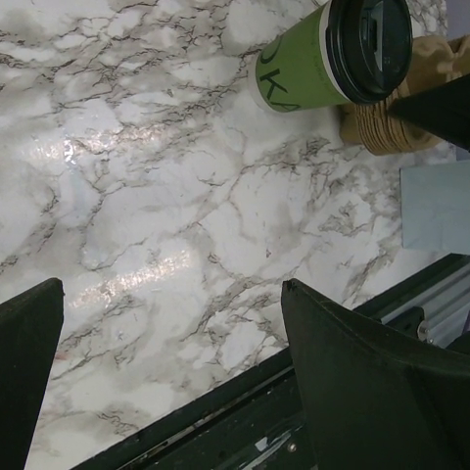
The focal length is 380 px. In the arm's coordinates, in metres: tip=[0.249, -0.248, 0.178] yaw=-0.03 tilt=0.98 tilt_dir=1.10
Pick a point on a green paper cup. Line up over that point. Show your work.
Green paper cup: at (344, 54)
Going straight down, the gripper lands at: (63, 260)
Offset right in the picture ≈ 0.170 m
Offset up in the picture ≈ 0.149 m
Picture right, in the arm's axes = (cos(yaw), sin(yaw)) = (cos(-0.03), sin(-0.03)) = (1.000, -0.030)
Picture up, in the arm's axes = (-sin(yaw), cos(yaw)) = (0.030, 1.000)
Move = offset right × picture right + offset up × picture up = 0.170 × (1.000, -0.030) + 0.149 × (0.030, 1.000) = (0.174, 0.144) m
Target = tip + move = (0.249, -0.248) + (0.174, 0.144) = (0.423, -0.104) m
Distance to move = √(0.174² + 0.144²) = 0.226 m
Lined up already (within 0.02 m)? 0.226 ≥ 0.02, so no
